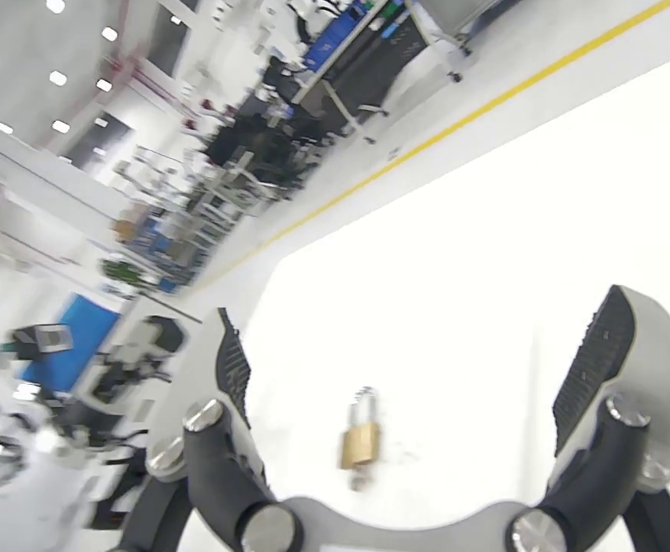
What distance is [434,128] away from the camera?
242.4 centimetres

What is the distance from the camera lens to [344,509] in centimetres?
31.6

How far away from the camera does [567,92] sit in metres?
1.477

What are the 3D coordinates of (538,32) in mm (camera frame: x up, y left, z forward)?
(1414, -1168, 1945)

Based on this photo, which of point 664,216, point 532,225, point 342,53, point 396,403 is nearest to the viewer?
point 664,216

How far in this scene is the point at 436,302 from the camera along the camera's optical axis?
1.155 feet

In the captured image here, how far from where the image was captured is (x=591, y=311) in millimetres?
216

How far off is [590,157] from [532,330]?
0.523ft

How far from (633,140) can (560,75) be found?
178.2 centimetres

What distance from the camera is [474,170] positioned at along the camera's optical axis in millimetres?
414

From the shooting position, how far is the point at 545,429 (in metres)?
0.204

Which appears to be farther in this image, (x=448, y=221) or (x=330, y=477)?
(x=448, y=221)

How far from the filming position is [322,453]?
1.266ft

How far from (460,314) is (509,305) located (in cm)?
5.1

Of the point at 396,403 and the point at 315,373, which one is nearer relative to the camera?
the point at 396,403

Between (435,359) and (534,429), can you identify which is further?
(435,359)

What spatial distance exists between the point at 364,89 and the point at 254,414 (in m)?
3.126

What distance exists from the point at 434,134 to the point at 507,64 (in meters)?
0.579

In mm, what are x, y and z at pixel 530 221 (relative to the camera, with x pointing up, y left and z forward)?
(49, -172, 300)

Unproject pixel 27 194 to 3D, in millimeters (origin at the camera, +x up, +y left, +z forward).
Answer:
(980, 3657, 4700)

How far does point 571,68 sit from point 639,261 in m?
1.867

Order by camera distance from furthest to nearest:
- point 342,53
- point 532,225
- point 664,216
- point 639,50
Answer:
1. point 342,53
2. point 639,50
3. point 532,225
4. point 664,216

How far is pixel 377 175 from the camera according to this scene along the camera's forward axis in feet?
9.309
